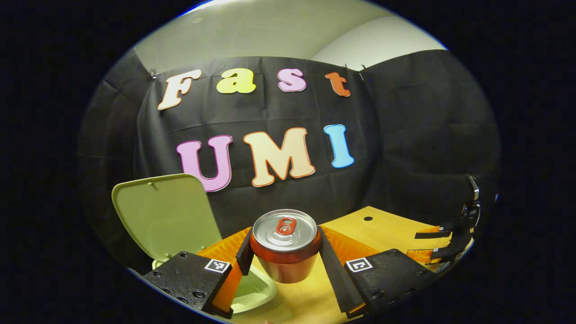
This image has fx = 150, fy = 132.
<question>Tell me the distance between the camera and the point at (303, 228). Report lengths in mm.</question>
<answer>103</answer>
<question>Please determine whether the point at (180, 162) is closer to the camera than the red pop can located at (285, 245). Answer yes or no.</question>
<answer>No.</answer>
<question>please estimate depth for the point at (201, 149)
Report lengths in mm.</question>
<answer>569</answer>
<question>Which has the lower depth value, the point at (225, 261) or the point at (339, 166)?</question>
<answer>point at (225, 261)</answer>
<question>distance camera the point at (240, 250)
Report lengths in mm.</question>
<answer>81</answer>
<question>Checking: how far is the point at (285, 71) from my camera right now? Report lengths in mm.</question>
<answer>715</answer>
